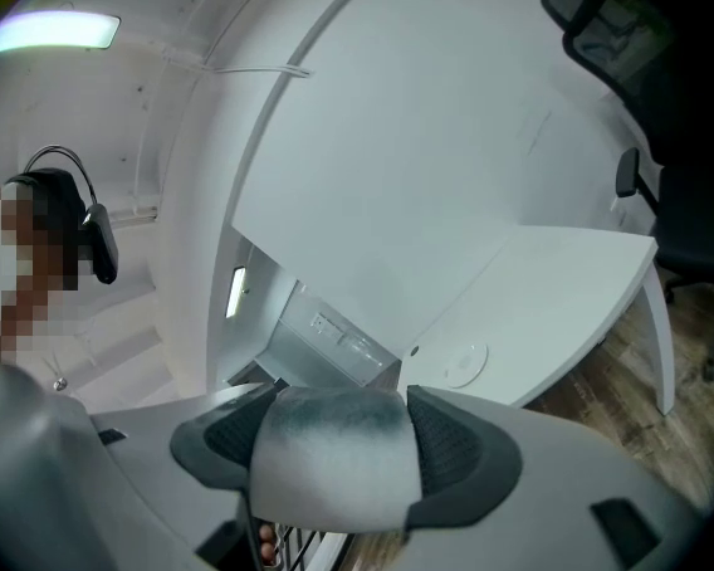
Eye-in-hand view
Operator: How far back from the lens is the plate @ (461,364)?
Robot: 48.2 centimeters
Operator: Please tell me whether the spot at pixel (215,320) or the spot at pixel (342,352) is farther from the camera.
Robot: the spot at pixel (342,352)
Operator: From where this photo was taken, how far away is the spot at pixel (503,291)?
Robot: 53.2 centimeters
